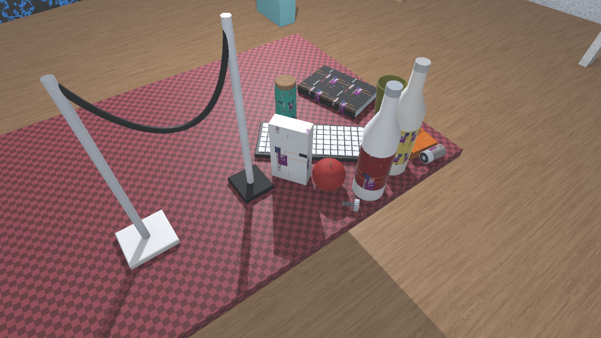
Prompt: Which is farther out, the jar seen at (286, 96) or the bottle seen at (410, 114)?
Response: the jar

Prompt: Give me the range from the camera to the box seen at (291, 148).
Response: 77.2 cm

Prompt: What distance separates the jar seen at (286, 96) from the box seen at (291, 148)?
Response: 21.8 cm

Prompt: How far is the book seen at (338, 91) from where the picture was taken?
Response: 106.1 cm

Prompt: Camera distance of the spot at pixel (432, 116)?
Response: 210.7 cm

